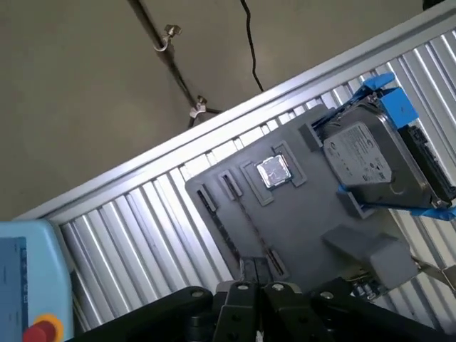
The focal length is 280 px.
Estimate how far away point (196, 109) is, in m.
0.85
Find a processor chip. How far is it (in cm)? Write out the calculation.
Location: (273, 169)
Endpoints: (267, 158), (280, 183)
Apparent size = √((280 − 267)² + (183 − 158)²) = 28 px
Physical size ≈ 3.4 cm
Distance = focal length × physical size ÷ apparent size = 280 × 3.4 ÷ 28 = 34.0 cm
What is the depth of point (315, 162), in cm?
35.2
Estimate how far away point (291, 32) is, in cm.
114.9
